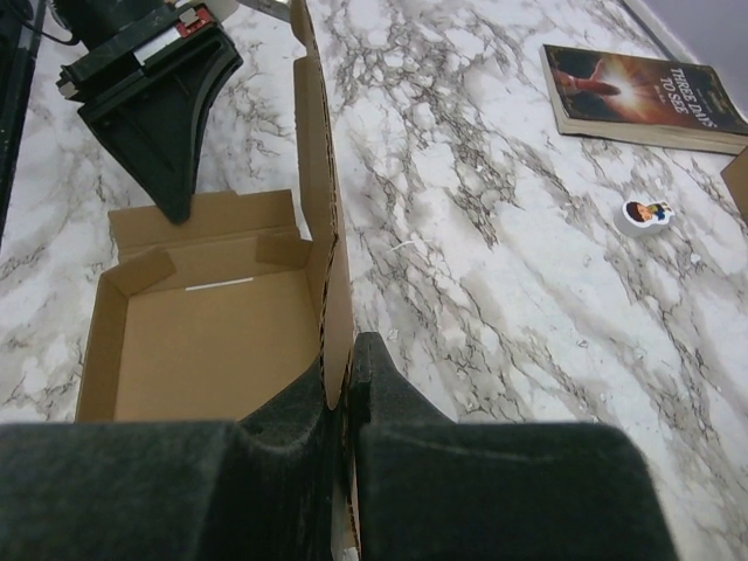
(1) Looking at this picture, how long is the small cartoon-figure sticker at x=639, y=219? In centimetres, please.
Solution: 5 cm.
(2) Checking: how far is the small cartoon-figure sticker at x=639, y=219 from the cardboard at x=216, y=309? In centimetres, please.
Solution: 36 cm.
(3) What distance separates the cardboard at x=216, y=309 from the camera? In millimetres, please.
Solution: 321 mm.
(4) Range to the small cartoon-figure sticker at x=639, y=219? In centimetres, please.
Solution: 40 cm.
